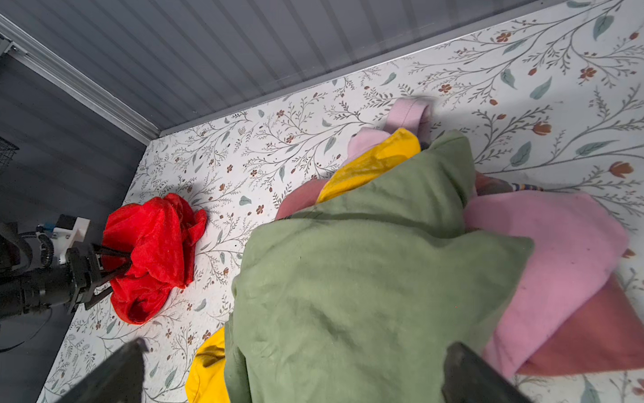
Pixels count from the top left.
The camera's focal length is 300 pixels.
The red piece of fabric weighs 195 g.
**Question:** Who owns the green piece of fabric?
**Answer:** I can't tell who owns it from a photo.

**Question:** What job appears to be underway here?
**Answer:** It looks like pieces of clothing or fabric are being handled, perhaps to sort or fold them.

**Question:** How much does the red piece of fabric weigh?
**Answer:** 195 g

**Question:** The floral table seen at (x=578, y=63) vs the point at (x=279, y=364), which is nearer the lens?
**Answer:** the point at (x=279, y=364)

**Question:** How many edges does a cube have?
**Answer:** Twelve edges

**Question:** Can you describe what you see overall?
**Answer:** A heap of fabric items in green, yellow, pink and reddish-brown lies on a white surface with a leafy floral pattern. A bright red piece of fabric sits apart on the left, next to a black robotic gripper. Dark grey panels border the surface.

